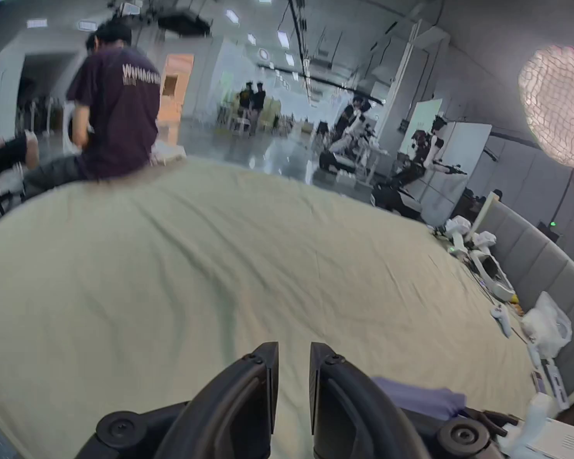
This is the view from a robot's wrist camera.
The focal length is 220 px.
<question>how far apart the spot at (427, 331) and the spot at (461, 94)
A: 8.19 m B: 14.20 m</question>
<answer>A</answer>
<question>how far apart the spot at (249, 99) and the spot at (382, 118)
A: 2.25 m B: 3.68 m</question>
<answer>B</answer>
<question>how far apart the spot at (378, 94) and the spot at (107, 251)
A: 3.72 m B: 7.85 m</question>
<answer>B</answer>
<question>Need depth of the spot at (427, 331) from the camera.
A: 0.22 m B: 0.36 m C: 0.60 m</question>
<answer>B</answer>
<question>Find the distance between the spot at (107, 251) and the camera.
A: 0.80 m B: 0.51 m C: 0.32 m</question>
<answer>C</answer>
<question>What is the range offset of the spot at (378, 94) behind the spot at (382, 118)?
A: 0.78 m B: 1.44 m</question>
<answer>A</answer>
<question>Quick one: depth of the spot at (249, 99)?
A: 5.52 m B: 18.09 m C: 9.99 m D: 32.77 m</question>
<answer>A</answer>
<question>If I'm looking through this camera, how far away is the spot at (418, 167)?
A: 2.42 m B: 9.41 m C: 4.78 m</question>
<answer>A</answer>
